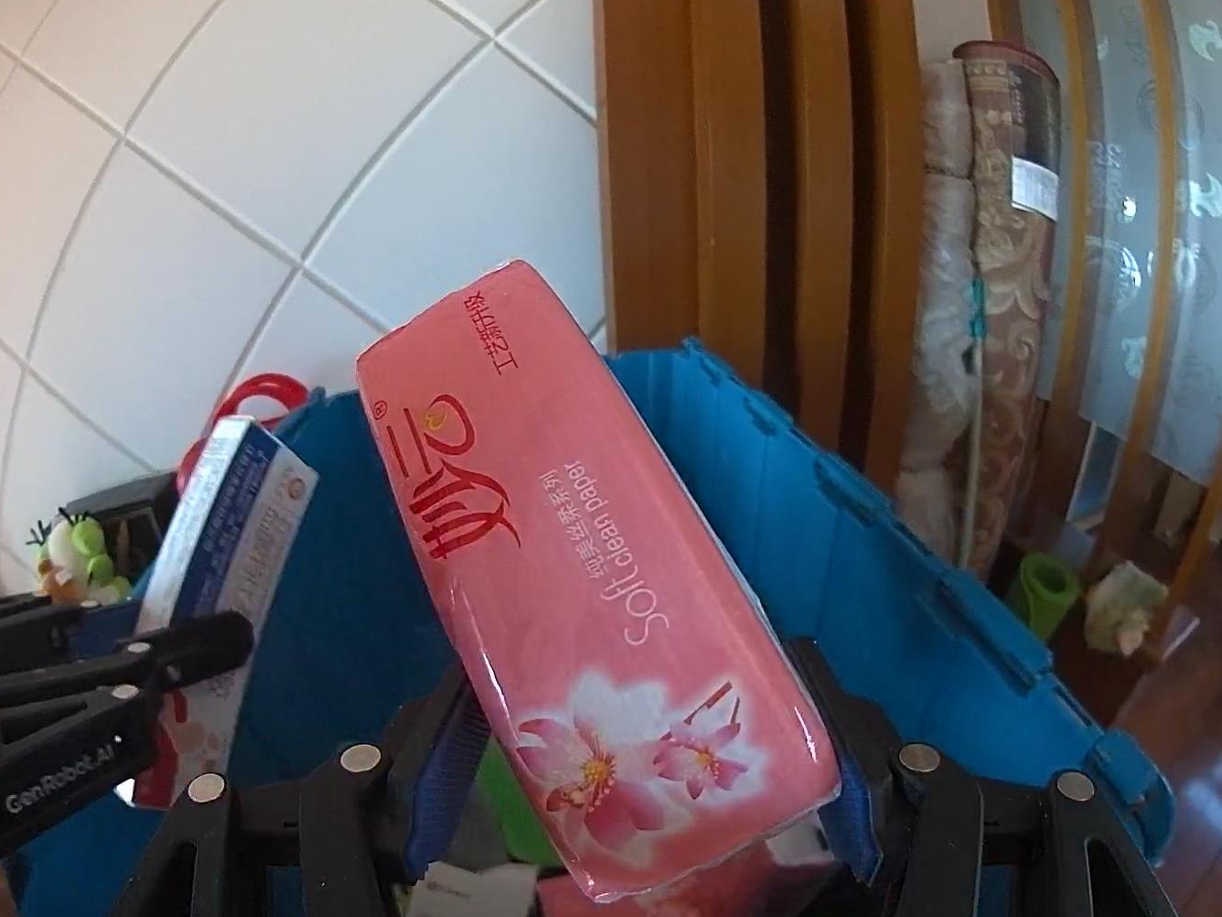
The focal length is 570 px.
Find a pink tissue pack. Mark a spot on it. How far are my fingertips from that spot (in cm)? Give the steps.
Where the fingertips would meet: at (644, 651), depth: about 12.9 cm
Pink tissue pack: at (649, 712), depth: about 8.5 cm
Ahead = object depth - fingertip depth = 8.5 - 12.9 = -4.4 cm
Right of the fingertips: about 0.1 cm
Down from the fingertips: about -0.2 cm
Distance = sqrt(ahead^2 + right^2 + down^2) = sqrt((-4.4)^2 + 0.1^2 + (-0.2)^2) = 4.4 cm
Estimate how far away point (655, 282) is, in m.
0.690
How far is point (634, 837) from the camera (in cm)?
7.8
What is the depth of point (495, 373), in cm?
10.4
